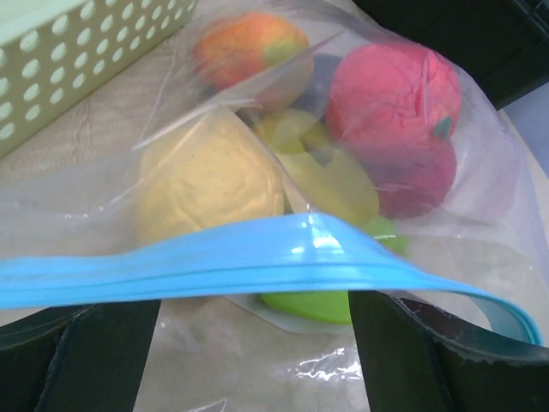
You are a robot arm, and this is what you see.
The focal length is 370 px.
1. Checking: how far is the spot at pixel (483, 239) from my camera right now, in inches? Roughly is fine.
13 in, roughly.
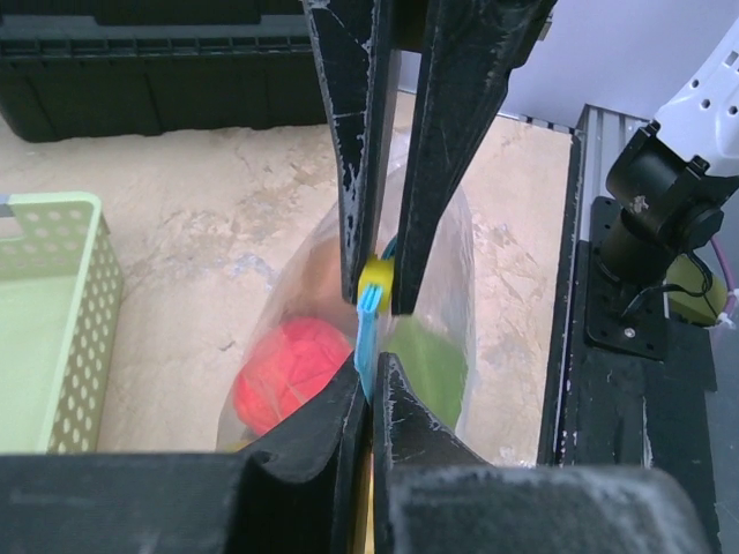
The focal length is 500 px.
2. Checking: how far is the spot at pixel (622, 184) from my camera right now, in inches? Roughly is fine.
15 in, roughly.
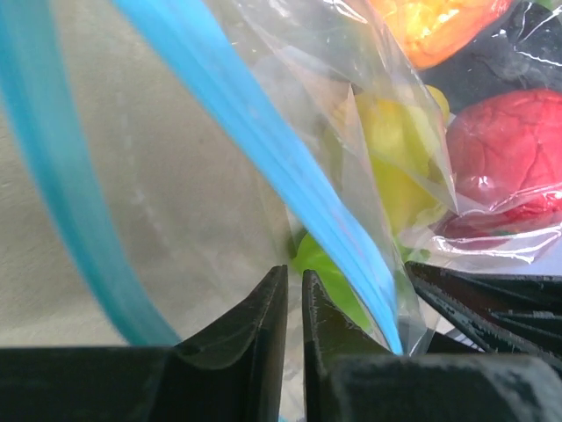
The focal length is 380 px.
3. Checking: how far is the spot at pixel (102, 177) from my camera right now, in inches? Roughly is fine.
5 in, roughly.
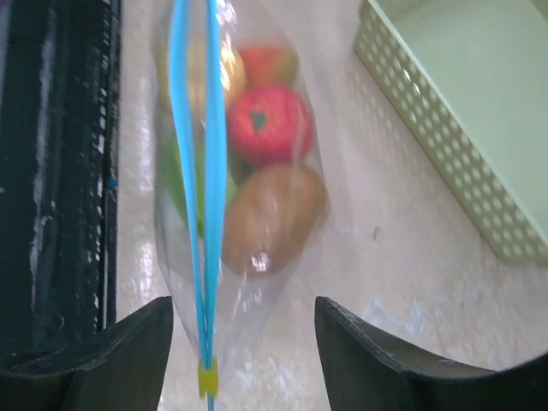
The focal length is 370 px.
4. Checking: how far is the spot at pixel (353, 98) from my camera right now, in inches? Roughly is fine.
15 in, roughly.
